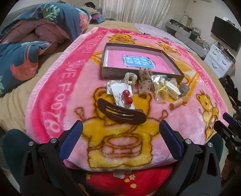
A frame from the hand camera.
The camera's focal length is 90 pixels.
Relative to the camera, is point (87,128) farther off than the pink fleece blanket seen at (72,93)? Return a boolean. False
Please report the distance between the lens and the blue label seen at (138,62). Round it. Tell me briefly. About 36 centimetres from the camera.
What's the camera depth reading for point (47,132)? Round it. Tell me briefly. About 15 centimetres from the camera.
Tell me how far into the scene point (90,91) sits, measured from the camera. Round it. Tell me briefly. The camera is 24 centimetres from point (90,91).
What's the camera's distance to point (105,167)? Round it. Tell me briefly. Maybe 16 centimetres.
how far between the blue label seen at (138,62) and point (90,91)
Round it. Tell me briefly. Close to 23 centimetres.
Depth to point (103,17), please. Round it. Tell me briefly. Depth: 110 centimetres.
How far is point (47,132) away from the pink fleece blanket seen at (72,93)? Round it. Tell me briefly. approx 12 centimetres
